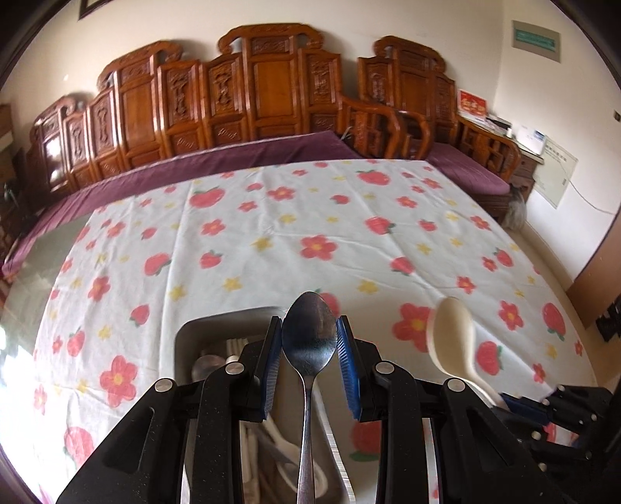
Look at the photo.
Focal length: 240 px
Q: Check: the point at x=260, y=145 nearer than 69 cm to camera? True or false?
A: false
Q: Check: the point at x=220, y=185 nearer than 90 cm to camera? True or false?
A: true
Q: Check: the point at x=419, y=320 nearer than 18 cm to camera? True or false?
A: false
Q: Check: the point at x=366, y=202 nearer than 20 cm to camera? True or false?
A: false
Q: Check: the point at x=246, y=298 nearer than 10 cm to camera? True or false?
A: false
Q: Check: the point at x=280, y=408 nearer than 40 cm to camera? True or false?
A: true
